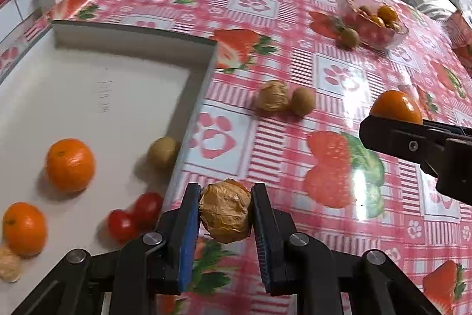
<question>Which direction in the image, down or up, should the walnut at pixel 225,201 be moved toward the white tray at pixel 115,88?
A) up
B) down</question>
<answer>A</answer>
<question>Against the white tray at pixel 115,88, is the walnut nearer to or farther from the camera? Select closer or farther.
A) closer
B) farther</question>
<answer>A</answer>
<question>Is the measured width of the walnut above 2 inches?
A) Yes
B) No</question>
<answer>B</answer>
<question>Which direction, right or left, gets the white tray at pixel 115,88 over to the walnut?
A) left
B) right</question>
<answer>B</answer>
